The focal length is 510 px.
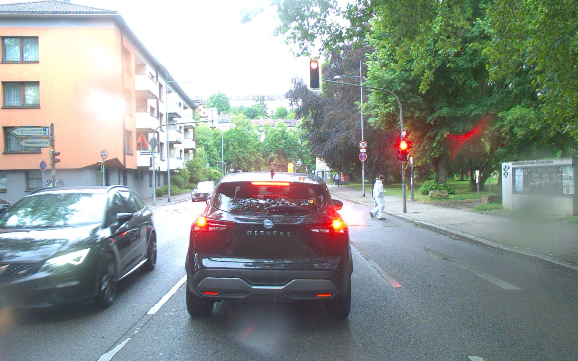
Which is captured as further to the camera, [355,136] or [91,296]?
[355,136]

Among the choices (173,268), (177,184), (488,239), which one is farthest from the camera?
(177,184)

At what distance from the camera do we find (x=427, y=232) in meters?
15.8

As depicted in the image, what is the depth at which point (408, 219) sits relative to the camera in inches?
797

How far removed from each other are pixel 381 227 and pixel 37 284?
12.6m

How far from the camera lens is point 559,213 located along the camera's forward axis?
54.6ft

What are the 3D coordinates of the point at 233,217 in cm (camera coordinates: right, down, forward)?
(-55, 35, 510)

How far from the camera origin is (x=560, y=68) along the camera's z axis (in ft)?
47.9

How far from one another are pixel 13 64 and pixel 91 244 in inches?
1258

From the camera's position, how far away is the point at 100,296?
6329 mm

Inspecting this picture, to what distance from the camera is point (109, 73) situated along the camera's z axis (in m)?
33.4

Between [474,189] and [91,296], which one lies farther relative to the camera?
[474,189]

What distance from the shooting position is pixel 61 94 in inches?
1307

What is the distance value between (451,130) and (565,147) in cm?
1025

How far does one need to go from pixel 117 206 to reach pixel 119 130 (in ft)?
92.9

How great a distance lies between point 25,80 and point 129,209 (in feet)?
97.2

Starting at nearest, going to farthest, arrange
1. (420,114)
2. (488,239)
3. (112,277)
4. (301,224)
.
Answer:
1. (301,224)
2. (112,277)
3. (488,239)
4. (420,114)

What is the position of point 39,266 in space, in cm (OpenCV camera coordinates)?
(-288, 94, 593)

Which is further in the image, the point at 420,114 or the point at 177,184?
the point at 177,184

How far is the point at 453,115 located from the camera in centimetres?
3237

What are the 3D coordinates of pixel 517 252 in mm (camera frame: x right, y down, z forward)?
(4916, 1481, 10934)

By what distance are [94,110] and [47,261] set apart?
97.4ft

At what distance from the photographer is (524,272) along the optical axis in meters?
8.89
